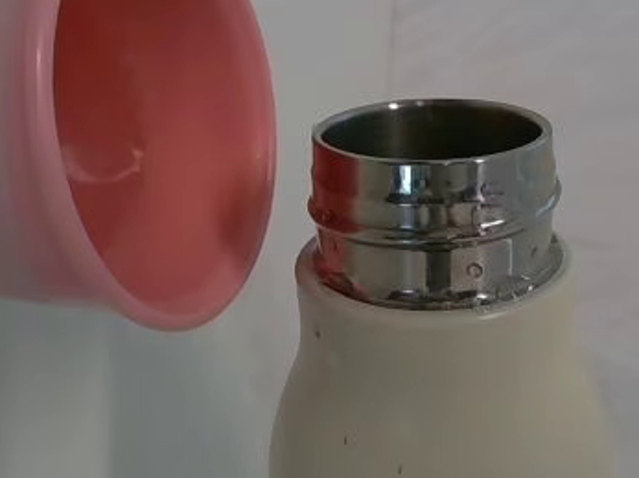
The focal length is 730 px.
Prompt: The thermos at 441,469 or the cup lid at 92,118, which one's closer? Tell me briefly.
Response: The thermos is the nearer one.

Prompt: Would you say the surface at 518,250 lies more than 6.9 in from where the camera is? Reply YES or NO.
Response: NO

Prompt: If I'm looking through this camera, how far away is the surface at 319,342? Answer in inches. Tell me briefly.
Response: Its depth is about 4.9 in.

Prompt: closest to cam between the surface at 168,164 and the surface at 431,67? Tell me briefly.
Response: It looks like the surface at 168,164 is nearer.

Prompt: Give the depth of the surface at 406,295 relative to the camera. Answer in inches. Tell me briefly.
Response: Looks like 4.4 in.

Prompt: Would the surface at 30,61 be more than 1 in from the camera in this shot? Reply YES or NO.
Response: YES

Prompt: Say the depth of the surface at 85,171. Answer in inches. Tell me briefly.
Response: Approximately 6.2 in.

